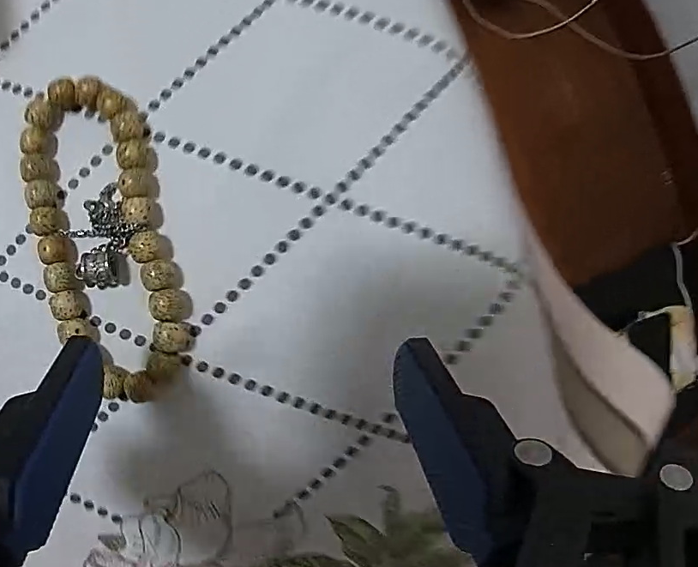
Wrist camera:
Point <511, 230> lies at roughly 15.7 cm from the camera.
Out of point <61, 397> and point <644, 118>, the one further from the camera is point <644, 118>.
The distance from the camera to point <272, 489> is 14.9 cm.
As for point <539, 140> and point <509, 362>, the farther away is point <539, 140>.
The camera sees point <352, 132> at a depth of 15.1 cm.
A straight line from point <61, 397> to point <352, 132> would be 10.7 cm long.
